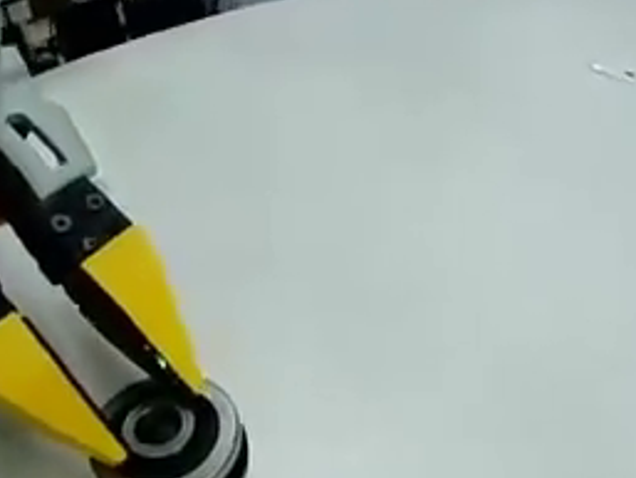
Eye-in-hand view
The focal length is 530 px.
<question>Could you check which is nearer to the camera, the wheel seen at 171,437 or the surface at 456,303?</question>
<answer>The wheel seen at 171,437.</answer>
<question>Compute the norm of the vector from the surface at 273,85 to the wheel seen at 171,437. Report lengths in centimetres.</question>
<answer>Roughly 31 cm.</answer>
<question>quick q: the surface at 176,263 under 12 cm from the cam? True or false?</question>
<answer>false</answer>
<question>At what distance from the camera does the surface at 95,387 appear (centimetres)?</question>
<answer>Close to 16 cm.</answer>
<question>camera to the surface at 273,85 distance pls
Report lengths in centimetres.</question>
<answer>Somewhere near 38 cm.</answer>
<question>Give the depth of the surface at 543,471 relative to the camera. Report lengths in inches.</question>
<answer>It's 5 in away.</answer>
